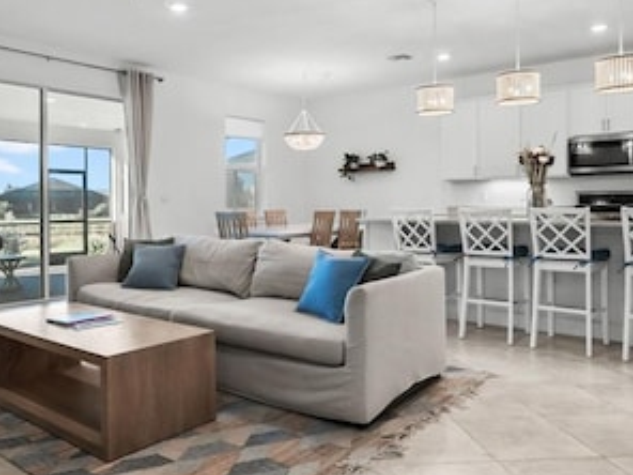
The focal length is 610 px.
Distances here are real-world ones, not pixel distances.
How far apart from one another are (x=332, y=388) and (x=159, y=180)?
16.6 feet

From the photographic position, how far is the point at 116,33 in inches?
226

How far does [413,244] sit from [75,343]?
10.6 feet

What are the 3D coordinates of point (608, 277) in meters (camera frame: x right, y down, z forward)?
(2.20, 0.29, 4.86)

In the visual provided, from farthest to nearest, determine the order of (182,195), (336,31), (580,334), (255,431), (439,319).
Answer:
(182,195), (336,31), (580,334), (439,319), (255,431)

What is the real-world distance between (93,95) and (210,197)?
6.98ft

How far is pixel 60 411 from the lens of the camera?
115 inches

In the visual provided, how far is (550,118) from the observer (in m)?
7.36

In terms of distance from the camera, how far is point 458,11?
5441 mm

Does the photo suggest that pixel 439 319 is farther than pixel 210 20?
No

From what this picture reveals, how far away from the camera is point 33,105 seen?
6.09m

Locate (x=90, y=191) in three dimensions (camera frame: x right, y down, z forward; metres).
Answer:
(-2.63, -0.54, 6.79)

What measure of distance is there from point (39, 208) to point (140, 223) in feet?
3.94

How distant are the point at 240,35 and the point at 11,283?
350 cm

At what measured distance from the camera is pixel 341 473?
248cm

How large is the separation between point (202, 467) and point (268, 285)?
160 cm

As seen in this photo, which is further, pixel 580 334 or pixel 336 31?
pixel 336 31

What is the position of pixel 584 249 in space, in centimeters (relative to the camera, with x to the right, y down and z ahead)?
(192, 7, 458)

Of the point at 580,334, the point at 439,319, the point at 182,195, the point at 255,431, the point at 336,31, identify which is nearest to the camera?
the point at 255,431

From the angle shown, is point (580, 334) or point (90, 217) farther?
point (90, 217)

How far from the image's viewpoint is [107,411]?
8.21 feet

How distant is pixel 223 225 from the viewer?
23.6ft

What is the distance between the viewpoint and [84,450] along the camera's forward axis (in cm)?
261
